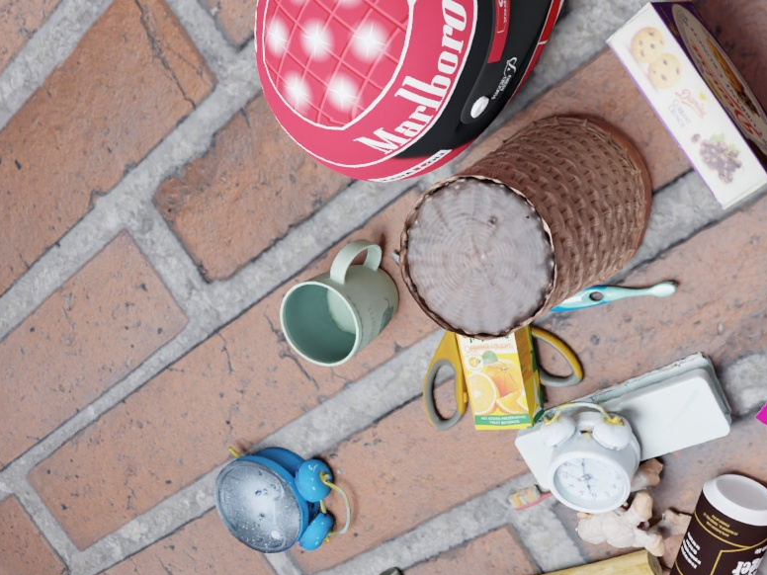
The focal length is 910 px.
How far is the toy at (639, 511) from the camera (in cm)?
87.4
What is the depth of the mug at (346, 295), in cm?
87.0
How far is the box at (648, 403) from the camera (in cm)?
84.3
